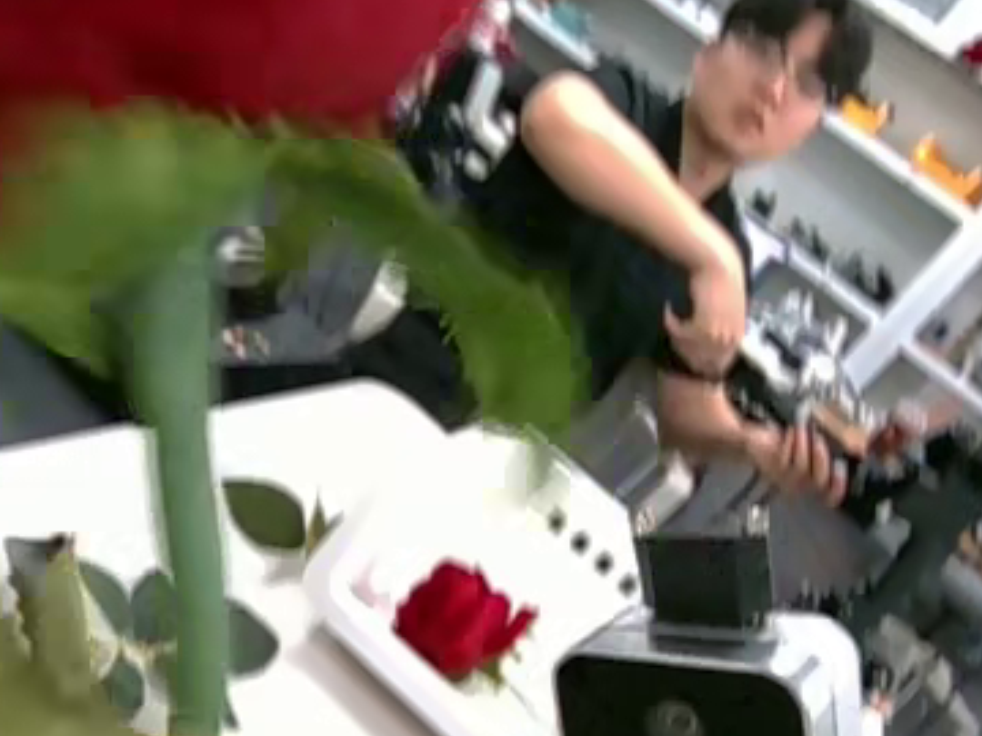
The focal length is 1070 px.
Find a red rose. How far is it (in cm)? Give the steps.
Position in the image: (456, 625)
Endpoints: (422, 583), (503, 656)
Span in pixels = sqrt((503 - 422)^2 + (656 - 583)^2) = 109 px
True span ≈ 7.1 cm
Distance from the camera = focal length * true span / span in pixels = 1070 * 7.1 / 109 = 69.7 cm
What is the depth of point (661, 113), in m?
1.305
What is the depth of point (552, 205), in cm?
136.0
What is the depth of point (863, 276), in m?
5.185
